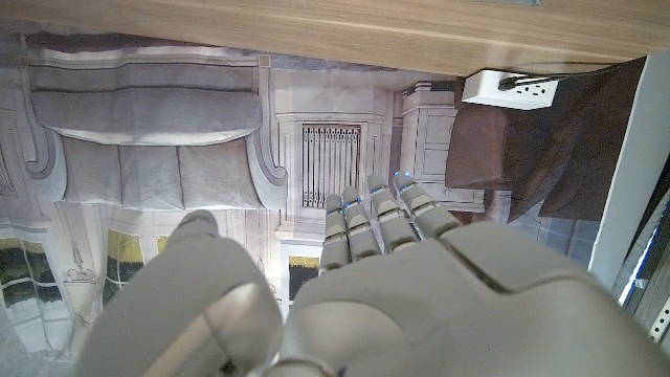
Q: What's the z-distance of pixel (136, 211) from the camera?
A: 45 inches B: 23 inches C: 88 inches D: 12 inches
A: B
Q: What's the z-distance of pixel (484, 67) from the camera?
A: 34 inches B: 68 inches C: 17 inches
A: C
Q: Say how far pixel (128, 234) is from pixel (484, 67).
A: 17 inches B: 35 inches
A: B
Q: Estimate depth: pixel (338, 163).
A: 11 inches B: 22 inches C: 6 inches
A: B
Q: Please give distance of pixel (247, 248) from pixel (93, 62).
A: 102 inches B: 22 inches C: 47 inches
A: B
